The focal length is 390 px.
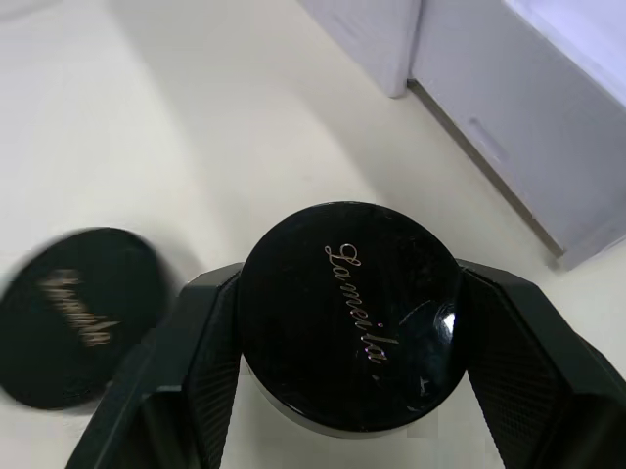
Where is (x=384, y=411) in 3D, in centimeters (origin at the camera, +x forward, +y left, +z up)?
(7.0, -1.3, -3.3)

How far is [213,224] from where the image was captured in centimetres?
14.8

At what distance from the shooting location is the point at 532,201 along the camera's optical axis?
0.13m

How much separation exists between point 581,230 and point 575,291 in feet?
0.07

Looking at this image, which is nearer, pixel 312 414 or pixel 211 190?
pixel 312 414

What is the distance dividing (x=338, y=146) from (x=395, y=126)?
2.6cm

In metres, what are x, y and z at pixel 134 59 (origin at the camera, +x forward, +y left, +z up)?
(0.202, 0.094, 0.093)

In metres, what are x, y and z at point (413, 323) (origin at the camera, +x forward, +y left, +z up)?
(0.077, -0.020, -0.018)

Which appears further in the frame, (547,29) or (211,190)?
(211,190)

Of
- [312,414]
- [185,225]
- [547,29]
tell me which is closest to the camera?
[312,414]

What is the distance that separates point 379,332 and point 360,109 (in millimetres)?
123

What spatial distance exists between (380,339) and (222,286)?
3.3 cm

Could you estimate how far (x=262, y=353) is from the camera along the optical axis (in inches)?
2.92

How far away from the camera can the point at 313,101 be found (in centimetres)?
17.8

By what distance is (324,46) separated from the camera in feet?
0.65

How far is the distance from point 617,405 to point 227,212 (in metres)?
0.13

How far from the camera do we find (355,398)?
71mm

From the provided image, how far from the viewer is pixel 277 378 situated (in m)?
0.07

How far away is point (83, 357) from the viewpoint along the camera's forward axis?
0.10 m

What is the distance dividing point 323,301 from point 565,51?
0.09 m

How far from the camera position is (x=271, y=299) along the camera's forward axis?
78 mm

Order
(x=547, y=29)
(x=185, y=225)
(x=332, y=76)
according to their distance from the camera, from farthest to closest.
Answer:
(x=332, y=76), (x=185, y=225), (x=547, y=29)

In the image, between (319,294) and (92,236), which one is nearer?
(319,294)
